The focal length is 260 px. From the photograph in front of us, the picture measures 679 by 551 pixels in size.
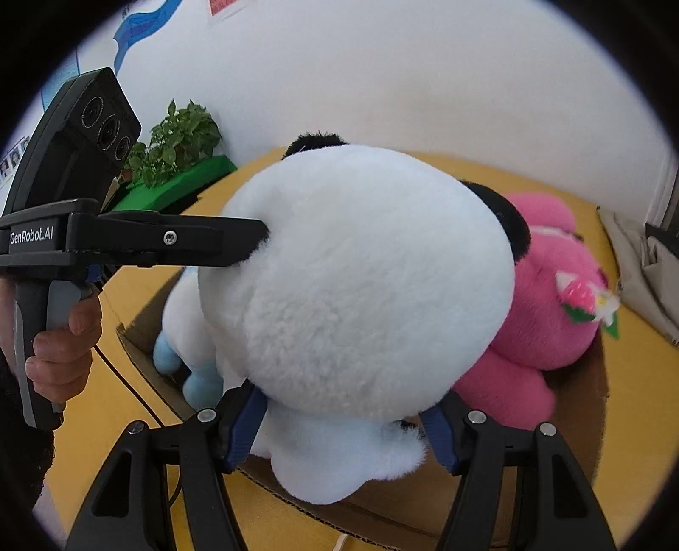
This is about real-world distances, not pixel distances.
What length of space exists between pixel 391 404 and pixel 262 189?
9.0cm

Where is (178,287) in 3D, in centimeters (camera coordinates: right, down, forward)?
(-16.1, -0.6, 22.5)

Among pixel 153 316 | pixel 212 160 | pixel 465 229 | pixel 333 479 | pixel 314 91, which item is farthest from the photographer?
pixel 212 160

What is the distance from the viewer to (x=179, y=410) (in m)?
0.167

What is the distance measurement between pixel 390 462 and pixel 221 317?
9.7 centimetres

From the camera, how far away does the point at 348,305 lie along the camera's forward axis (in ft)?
0.261

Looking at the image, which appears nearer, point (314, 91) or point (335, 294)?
point (335, 294)

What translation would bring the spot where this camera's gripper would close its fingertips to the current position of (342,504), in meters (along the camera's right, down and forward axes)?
(0.000, 0.137, 0.034)

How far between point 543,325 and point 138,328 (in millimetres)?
397

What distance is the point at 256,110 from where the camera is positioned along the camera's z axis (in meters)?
0.794

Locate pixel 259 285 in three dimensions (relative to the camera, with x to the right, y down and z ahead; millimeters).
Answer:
(-27, -3, 85)

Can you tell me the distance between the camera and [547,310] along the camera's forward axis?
153 millimetres

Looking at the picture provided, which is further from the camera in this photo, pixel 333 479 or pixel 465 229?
pixel 333 479

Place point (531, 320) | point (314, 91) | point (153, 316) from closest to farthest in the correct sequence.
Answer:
point (531, 320), point (153, 316), point (314, 91)

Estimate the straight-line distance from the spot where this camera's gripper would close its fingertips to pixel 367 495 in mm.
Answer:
139

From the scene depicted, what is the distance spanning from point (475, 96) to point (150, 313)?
2.603ft

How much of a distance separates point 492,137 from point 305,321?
72.7cm

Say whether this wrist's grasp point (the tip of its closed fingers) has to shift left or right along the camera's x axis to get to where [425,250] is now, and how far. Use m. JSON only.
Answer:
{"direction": "right", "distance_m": 0.024}

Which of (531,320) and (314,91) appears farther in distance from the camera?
(314,91)

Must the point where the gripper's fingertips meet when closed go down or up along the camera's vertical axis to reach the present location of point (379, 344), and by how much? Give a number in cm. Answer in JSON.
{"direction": "up", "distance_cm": 2.1}

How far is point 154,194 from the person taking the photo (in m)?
0.895

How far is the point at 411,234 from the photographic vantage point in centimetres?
7.5

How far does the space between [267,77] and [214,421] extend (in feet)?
3.351

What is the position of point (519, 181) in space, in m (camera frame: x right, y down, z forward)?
(0.458, -0.288, 0.509)

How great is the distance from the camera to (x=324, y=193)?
8.1 centimetres

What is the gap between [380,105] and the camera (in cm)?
60.4

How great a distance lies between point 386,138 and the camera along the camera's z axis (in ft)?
2.225
